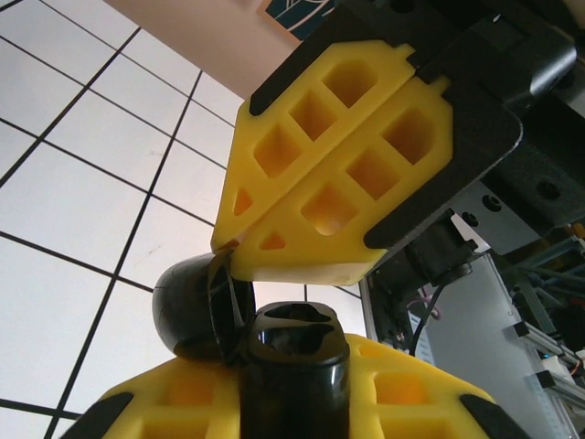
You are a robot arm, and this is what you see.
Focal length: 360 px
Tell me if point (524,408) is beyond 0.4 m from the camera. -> yes
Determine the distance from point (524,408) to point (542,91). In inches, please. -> 28.7 in
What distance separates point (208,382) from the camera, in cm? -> 6.6 cm
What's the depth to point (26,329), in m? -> 0.228 m
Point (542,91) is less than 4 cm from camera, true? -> no
